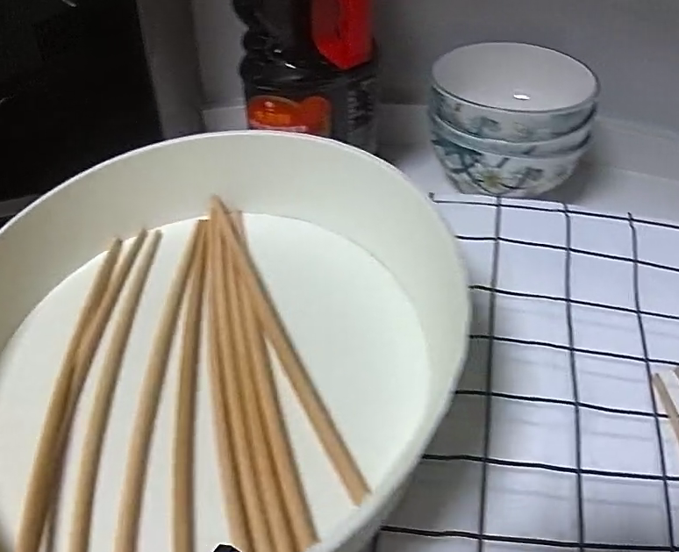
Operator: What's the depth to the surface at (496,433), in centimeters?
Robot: 24.6
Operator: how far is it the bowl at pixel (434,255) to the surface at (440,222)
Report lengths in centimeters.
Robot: 1.6
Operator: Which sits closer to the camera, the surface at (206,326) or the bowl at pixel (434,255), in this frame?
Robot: bowl at pixel (434,255)
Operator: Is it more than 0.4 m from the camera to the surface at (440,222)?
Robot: no
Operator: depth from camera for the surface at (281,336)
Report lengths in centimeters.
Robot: 26.5
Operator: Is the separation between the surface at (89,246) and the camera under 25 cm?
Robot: no
